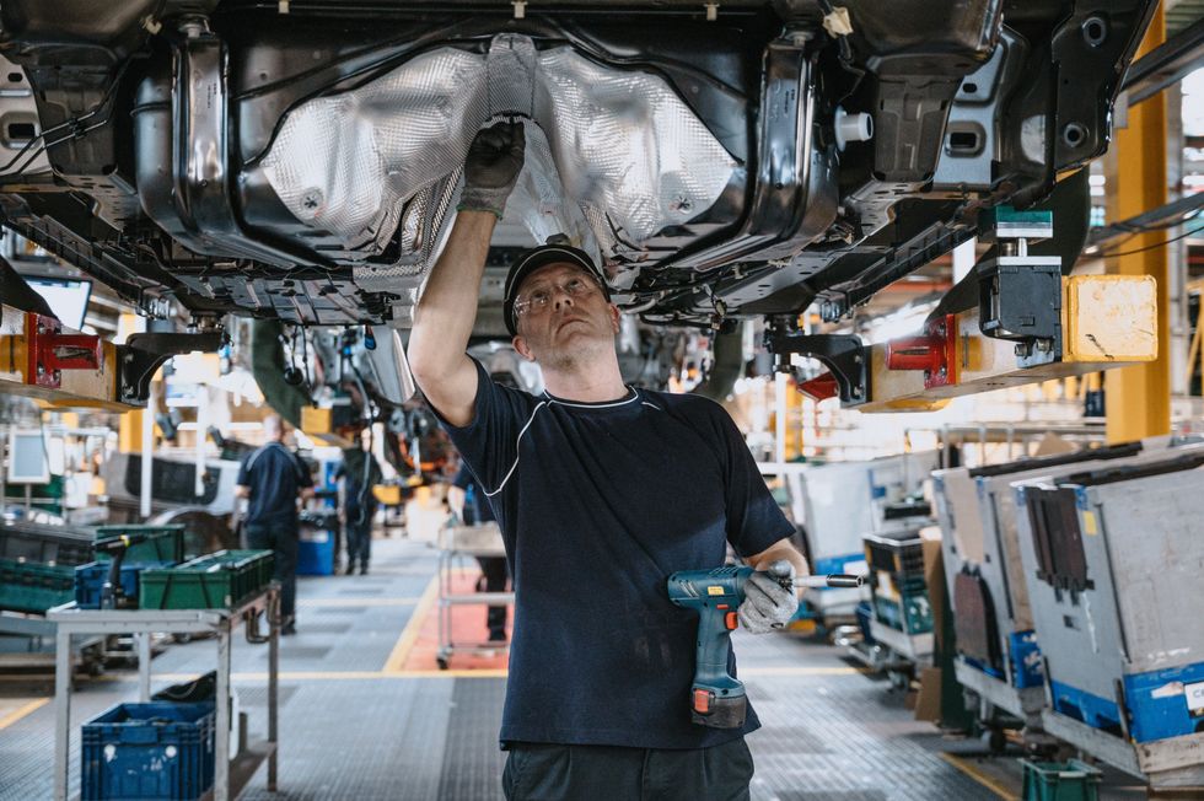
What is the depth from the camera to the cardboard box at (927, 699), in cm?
583.2
